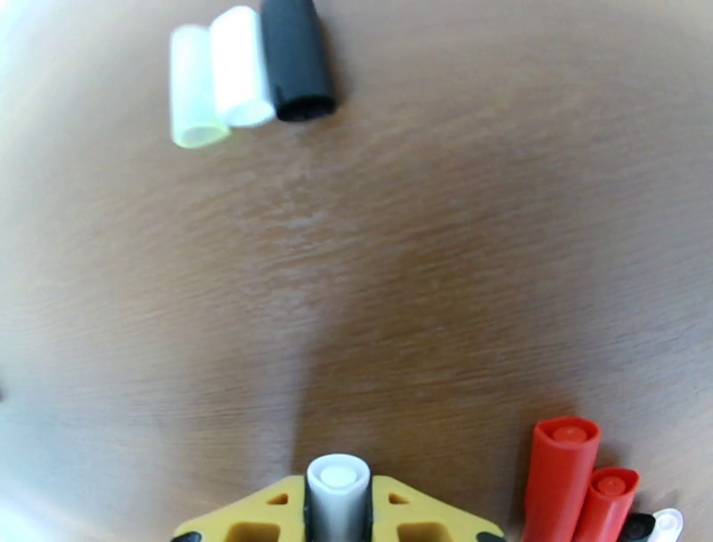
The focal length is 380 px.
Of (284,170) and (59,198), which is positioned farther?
(59,198)

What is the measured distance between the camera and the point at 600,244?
0.07 meters

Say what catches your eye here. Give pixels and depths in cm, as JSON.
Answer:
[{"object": "tabletop", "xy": [446, 268], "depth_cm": 8.5}, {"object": "pen", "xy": [338, 478], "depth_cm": 7.8}]

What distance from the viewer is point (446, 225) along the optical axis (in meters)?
0.08

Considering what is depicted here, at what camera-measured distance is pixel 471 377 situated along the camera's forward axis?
8.6 cm

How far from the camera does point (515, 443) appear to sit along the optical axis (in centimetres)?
8.5

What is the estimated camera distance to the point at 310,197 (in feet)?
0.30

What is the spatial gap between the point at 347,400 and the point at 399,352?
0.02 meters

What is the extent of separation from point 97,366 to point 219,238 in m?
0.08

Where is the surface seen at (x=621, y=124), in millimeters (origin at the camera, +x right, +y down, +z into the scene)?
(72, -45, 69)

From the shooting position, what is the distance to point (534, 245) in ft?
0.26

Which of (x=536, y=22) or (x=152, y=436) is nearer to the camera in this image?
(x=536, y=22)

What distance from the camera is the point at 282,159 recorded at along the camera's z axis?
9.1 centimetres

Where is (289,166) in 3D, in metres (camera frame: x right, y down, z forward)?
(-0.015, -0.033, 0.090)

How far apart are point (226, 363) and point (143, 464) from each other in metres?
0.07

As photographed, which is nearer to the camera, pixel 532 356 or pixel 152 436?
pixel 532 356

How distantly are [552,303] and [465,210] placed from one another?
0.099ft

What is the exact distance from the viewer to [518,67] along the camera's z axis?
7.4 cm
